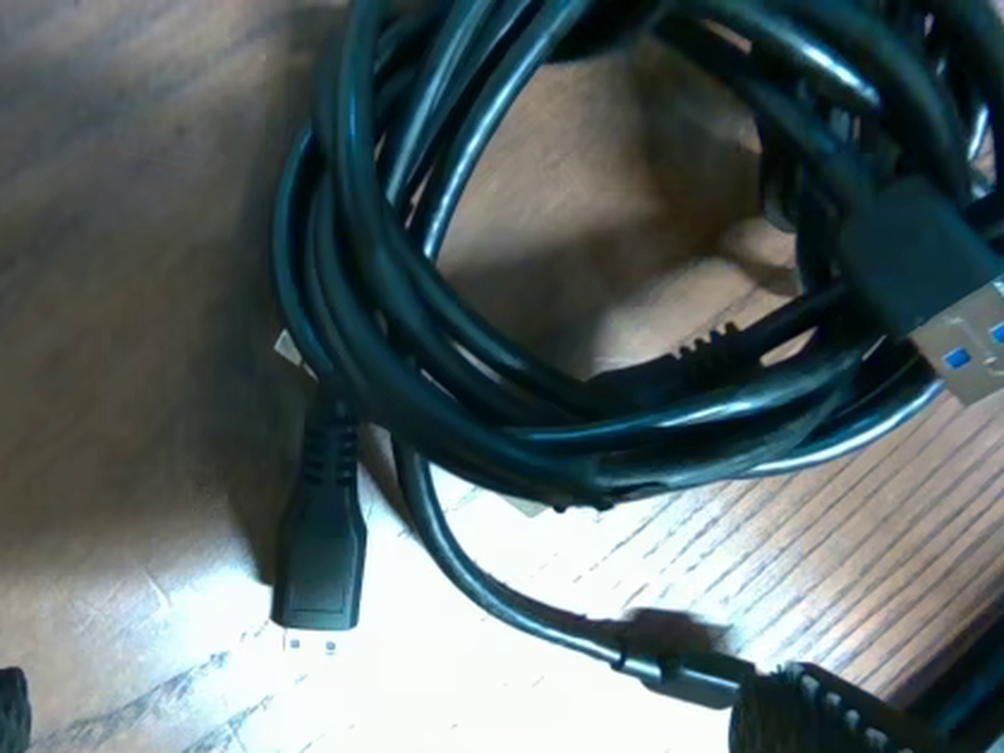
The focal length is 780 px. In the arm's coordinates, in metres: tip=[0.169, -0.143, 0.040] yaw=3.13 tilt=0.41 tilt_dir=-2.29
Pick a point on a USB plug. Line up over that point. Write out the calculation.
USB plug: at (990, 336)
Going straight down, the gripper lands at: (309, 584)
Offset right in the image ≈ 0.079 m
Offset up in the image ≈ 0.046 m
Image right, in the arm's axes = (cos(yaw), sin(yaw)) = (cos(3.13), sin(3.13)) = (-1.000, 0.012)
Image up, in the arm's axes = (-sin(yaw), cos(yaw)) = (-0.012, -1.000)
Move = offset right * image right + offset up * image up = 0.079 * (-1.000, 0.012) + 0.046 * (-0.012, -1.000) = (-0.080, -0.045) m
Target = tip + move = (0.169, -0.143) + (-0.080, -0.045) = (0.089, -0.188) m
Distance to move = sqrt((-0.080)^2 + (-0.045)^2) = 0.092 m
Lined up before the move (within 0.02 m)? 0.092 >= 0.02, so no
